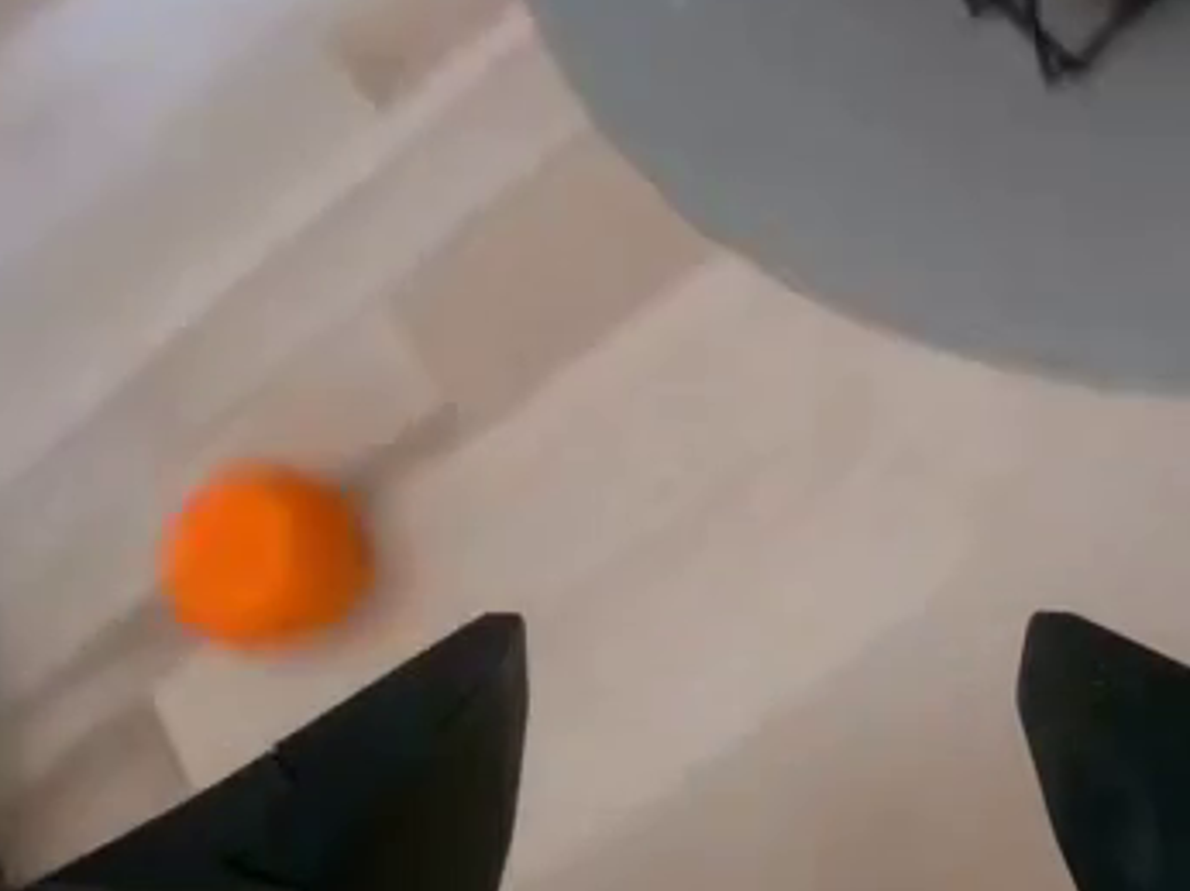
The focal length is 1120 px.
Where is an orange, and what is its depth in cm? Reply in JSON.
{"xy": [263, 562], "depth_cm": 24.4}
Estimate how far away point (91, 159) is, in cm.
31.4
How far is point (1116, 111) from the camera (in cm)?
24.1
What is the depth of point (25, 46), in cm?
33.3
